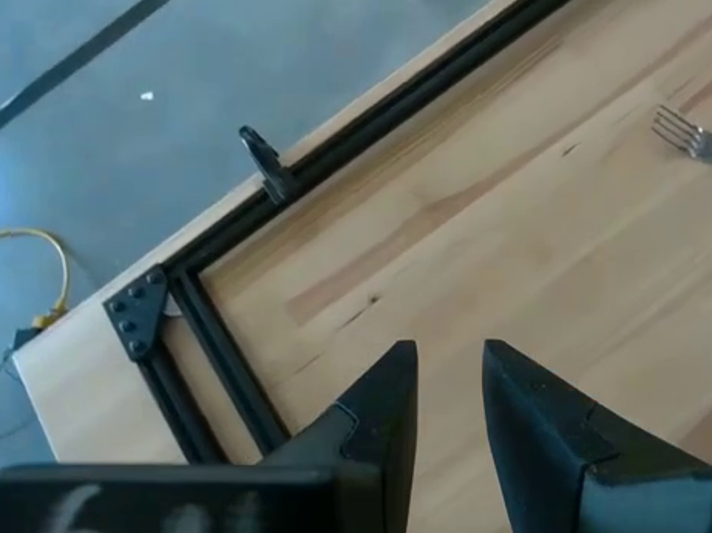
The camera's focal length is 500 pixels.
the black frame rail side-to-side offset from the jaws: 0.214 metres left
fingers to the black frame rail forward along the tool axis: 0.298 metres
